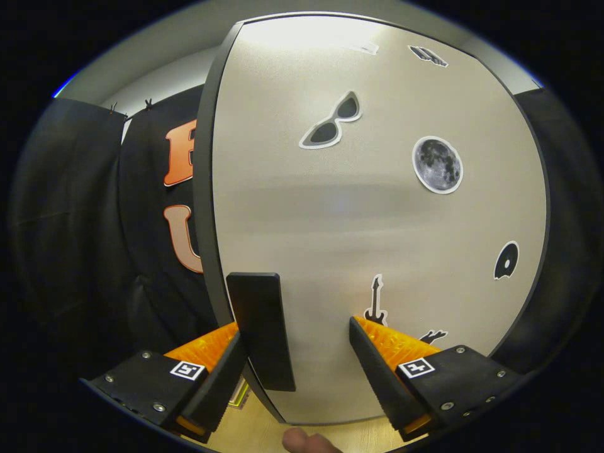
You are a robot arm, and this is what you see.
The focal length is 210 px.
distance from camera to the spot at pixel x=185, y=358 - 0.074 m
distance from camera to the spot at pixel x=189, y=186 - 0.569 m
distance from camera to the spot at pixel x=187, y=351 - 0.082 m
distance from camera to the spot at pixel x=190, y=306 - 0.610 m
